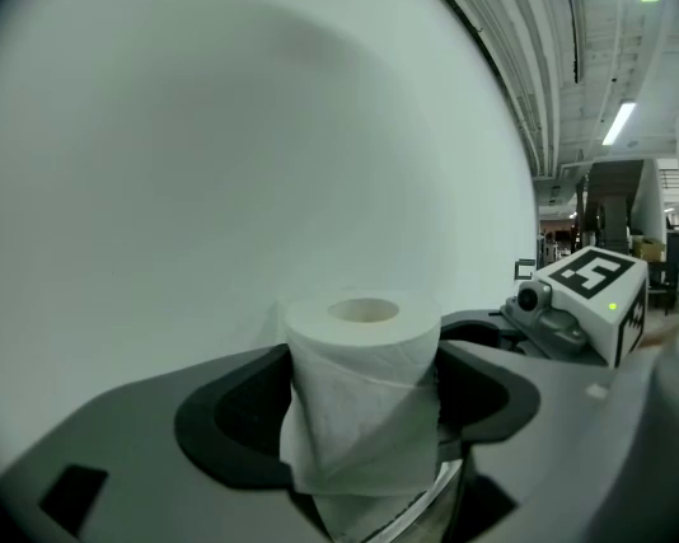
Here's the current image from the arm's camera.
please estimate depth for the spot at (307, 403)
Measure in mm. Approx. 102 mm.
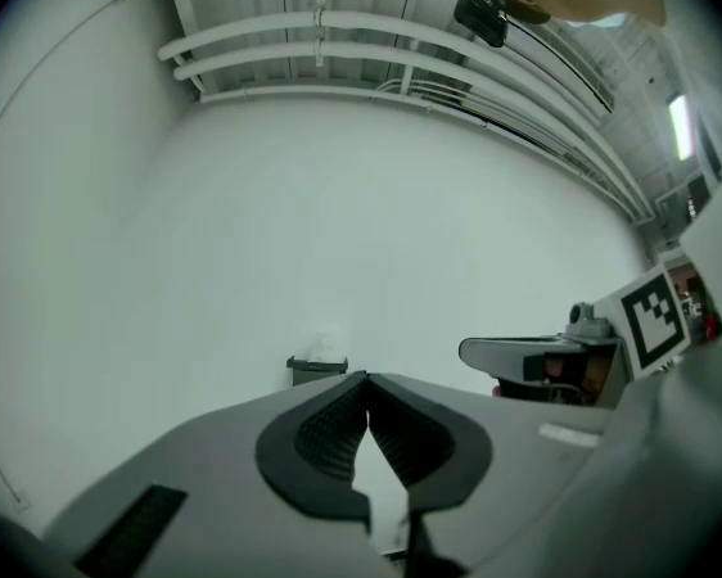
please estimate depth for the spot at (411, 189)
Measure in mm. Approx. 855 mm.
